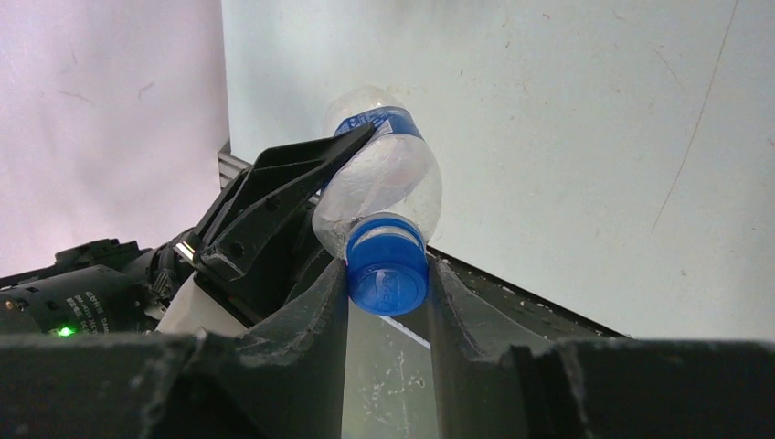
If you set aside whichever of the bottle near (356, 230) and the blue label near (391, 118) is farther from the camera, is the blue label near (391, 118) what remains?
no
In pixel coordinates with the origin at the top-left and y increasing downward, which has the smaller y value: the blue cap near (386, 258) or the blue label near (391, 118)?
the blue label
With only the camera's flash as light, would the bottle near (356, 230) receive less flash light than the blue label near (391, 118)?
no
